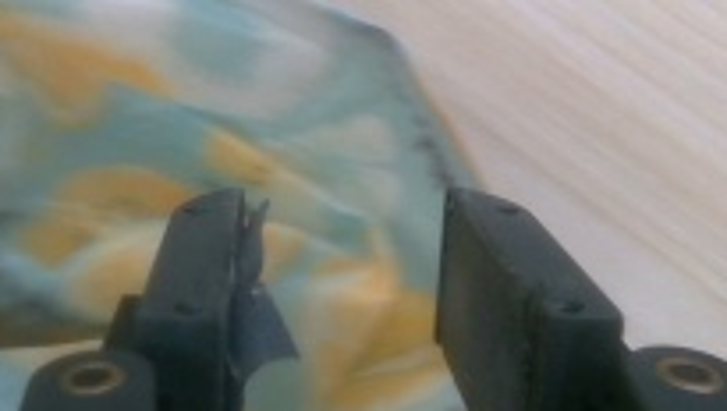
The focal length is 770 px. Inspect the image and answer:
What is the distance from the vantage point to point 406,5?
0.752 feet

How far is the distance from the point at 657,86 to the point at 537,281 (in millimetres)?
176

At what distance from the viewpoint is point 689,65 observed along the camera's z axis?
24.2cm

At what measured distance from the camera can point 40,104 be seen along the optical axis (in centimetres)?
16.4

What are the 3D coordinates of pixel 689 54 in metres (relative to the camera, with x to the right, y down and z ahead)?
(0.097, -0.045, 0.243)

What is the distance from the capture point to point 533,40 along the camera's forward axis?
23.4 centimetres

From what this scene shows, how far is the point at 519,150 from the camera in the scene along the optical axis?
8.81 inches

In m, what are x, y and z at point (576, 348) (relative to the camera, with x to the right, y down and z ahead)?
(0.020, 0.014, 0.075)

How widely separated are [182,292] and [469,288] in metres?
0.03

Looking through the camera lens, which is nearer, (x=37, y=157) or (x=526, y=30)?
(x=37, y=157)

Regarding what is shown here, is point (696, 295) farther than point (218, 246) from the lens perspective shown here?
Yes

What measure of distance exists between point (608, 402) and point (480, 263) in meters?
0.02

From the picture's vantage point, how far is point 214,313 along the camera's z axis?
74 millimetres

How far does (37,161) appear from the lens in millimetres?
164

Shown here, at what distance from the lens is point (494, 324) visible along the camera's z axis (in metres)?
0.09

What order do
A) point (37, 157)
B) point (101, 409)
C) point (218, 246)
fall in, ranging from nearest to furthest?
1. point (101, 409)
2. point (218, 246)
3. point (37, 157)

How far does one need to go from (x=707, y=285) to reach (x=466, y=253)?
6.04 inches

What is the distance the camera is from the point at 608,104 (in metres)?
0.23

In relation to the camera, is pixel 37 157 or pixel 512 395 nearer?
pixel 512 395

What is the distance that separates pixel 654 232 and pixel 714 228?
0.02 m

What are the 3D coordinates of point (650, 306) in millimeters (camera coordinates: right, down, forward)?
(77, 27, 219)

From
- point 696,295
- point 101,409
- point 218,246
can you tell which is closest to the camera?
point 101,409

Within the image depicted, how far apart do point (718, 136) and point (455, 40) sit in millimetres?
81
